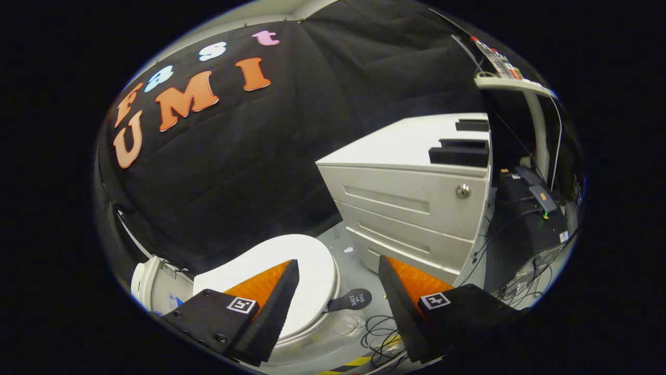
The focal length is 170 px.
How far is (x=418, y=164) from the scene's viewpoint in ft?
0.721

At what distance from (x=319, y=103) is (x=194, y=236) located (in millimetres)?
1300

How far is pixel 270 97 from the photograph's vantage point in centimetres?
79.9

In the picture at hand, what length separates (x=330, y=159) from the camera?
0.407m

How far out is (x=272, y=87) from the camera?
30.55 inches

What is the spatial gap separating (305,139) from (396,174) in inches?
35.71

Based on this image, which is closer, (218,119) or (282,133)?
(218,119)

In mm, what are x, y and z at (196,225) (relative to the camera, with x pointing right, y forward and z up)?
(-882, 776, -224)

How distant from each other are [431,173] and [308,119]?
39.01 inches

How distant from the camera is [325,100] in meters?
1.000

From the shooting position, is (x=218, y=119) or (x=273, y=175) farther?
(x=273, y=175)

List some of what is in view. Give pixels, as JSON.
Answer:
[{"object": "small dark handle", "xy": [351, 300]}, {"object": "white oval toilet lid", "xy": [314, 276]}]

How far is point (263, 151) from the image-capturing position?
0.908 meters

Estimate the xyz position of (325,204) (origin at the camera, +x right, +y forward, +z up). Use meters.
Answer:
(-0.091, 1.324, -0.089)

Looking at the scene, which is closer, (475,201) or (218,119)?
(475,201)

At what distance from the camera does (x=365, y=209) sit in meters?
0.411

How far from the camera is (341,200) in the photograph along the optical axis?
0.479 m

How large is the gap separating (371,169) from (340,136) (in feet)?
3.168
